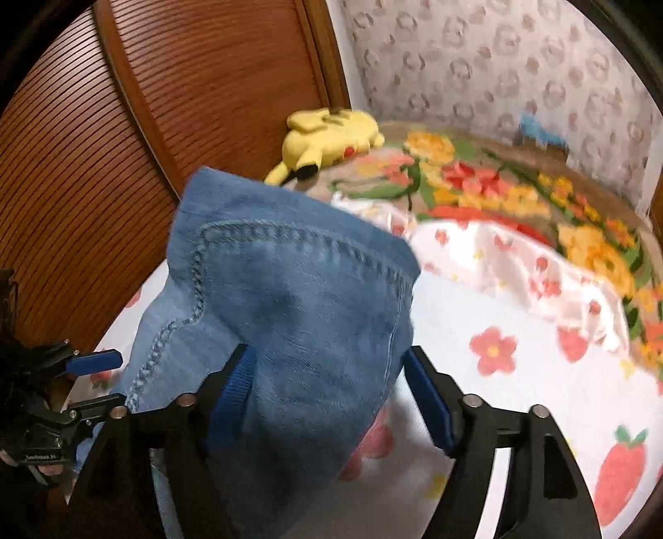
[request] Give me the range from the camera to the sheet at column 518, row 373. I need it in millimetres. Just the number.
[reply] 156
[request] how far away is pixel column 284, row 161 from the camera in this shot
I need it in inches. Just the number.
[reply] 27.5
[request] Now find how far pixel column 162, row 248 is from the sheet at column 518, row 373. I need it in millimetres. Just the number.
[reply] 695
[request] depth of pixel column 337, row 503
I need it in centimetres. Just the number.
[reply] 13.0
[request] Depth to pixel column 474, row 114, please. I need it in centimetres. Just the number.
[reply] 113.3
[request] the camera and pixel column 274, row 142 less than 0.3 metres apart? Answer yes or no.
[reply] No
